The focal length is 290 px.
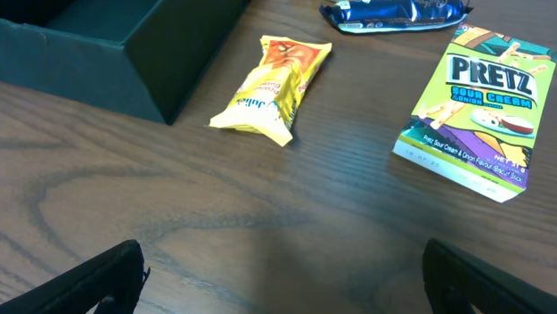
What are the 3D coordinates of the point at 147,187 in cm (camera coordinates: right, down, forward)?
(-9.4, 2.2, 20.7)

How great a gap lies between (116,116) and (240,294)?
177 millimetres

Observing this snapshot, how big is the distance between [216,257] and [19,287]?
0.395 feet

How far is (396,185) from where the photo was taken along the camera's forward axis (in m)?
0.204

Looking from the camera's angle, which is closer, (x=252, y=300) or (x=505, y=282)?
(x=505, y=282)

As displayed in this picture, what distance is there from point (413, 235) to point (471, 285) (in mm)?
124

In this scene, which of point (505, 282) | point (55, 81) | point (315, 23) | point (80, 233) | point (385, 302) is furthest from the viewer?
point (315, 23)

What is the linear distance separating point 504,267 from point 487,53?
0.166 meters

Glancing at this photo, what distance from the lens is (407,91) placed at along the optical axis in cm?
24.8

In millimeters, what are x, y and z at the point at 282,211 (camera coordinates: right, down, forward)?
(2, 37, 196)

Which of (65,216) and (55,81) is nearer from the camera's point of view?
(65,216)

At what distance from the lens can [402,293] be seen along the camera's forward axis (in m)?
0.168

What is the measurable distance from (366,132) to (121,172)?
0.189m

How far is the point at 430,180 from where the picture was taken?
0.204 metres

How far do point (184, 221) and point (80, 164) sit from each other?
0.324 ft

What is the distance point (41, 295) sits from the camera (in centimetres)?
6.2

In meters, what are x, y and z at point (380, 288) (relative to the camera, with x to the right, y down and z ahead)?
(0.060, 0.078, 0.170)

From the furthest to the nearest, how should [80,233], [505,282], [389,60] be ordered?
1. [389,60]
2. [80,233]
3. [505,282]

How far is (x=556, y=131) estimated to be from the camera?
0.733 ft

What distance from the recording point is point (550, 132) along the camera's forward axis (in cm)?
22.3

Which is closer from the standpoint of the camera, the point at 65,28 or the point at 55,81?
the point at 55,81

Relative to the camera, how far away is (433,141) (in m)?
0.190

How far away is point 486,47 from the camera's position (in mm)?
237
